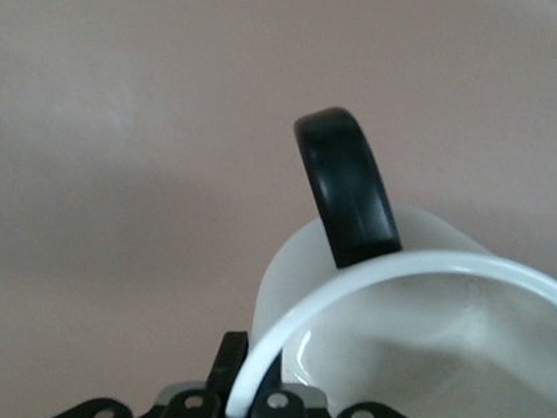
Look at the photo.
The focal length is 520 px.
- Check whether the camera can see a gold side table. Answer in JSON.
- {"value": false}
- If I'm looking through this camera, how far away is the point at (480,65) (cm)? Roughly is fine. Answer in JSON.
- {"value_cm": 42}
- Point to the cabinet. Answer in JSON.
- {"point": null}
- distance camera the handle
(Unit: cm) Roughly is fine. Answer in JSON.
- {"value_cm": 12}
